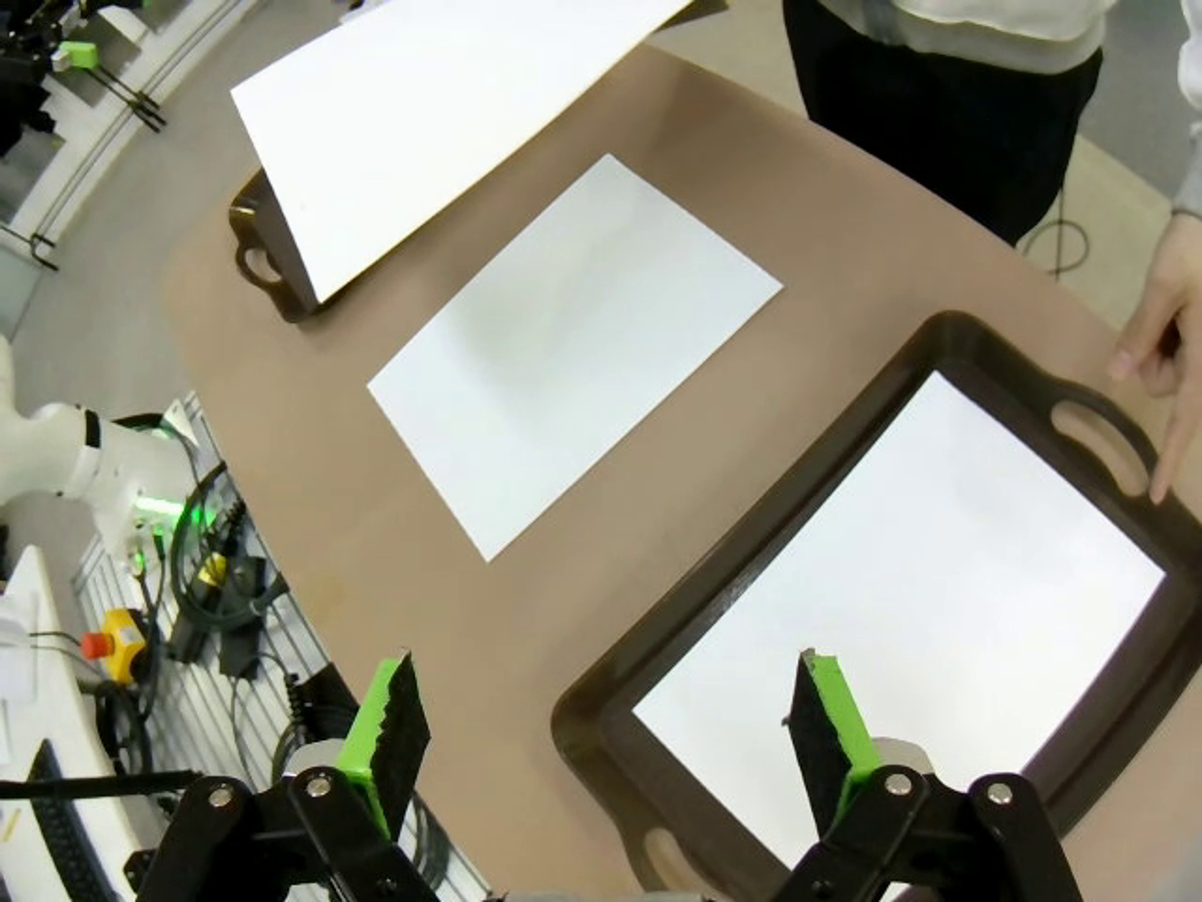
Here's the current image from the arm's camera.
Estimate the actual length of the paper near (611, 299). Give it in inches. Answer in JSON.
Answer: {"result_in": 11.5}
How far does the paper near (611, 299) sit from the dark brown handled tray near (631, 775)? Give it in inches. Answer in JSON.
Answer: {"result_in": 13.6}
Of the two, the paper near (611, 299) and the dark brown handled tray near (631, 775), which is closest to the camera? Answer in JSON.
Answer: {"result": "dark brown handled tray"}
